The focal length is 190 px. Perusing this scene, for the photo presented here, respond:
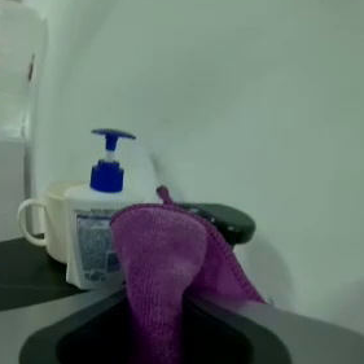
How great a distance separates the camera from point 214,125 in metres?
0.156

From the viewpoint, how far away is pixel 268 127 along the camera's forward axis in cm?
13.1

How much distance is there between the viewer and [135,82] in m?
0.209

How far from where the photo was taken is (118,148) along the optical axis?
9.25 inches

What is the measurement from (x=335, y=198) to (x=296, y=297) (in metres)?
0.074

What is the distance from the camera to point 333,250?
0.354ft

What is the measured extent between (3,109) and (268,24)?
806 millimetres

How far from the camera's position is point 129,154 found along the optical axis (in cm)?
22.1

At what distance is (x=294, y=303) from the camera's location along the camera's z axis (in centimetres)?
12.1

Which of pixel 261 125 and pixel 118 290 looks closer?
pixel 118 290

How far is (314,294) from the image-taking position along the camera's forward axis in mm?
114

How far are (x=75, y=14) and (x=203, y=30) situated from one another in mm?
373

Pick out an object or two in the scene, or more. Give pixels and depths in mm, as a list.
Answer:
- soap dispenser (97,222): 159 mm
- purple cloth (150,249): 91 mm

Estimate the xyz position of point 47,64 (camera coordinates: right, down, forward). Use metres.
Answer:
(-0.370, -0.343, 0.430)

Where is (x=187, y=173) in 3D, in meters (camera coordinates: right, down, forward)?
(0.005, -0.008, 0.175)

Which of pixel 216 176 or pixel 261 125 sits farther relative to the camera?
pixel 216 176

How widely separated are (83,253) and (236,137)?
0.168 m

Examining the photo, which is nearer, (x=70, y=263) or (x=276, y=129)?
(x=276, y=129)
